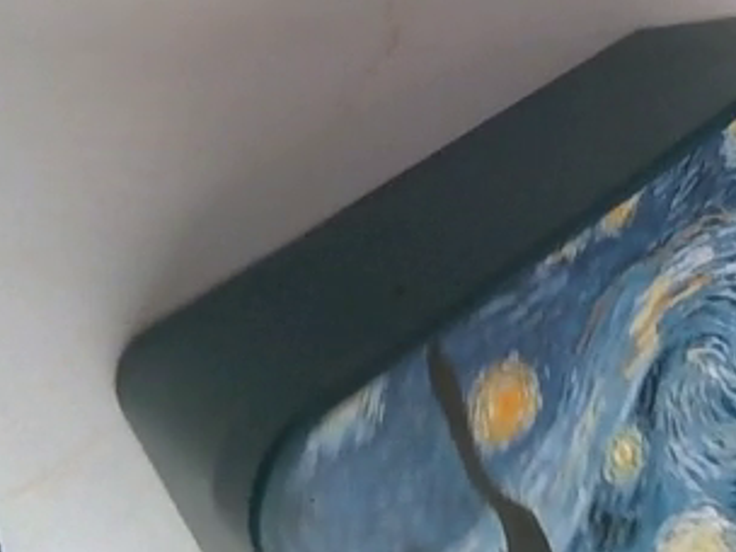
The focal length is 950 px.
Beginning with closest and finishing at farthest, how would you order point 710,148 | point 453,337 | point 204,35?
point 453,337 < point 710,148 < point 204,35

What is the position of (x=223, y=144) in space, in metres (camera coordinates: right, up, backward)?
(-0.029, 0.027, -0.195)

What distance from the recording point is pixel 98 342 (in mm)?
188

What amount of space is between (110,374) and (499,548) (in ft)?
0.281

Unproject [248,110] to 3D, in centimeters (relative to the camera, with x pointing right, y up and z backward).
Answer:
(-2.5, 3.4, -19.6)

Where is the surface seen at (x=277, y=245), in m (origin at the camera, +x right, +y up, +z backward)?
(-0.019, 0.007, -0.203)

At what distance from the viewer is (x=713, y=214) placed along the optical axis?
158mm

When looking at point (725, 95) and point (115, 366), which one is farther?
point (115, 366)

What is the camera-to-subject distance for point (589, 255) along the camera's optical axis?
14.5 centimetres

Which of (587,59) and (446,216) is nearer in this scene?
(446,216)

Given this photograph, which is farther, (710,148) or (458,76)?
(458,76)

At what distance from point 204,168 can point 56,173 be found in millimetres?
28

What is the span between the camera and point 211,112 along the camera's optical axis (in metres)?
0.193

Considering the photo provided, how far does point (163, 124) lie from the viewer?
188 millimetres

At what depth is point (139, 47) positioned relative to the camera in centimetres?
18.4

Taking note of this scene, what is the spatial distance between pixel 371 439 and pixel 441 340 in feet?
0.053

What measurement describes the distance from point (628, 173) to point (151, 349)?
92 mm

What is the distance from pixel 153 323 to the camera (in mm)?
193

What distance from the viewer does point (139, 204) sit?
7.41 inches

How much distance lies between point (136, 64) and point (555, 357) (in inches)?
3.89

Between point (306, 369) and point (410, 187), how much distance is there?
2.87 inches

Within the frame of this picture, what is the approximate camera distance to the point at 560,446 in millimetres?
147

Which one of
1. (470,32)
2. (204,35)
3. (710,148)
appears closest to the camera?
(710,148)
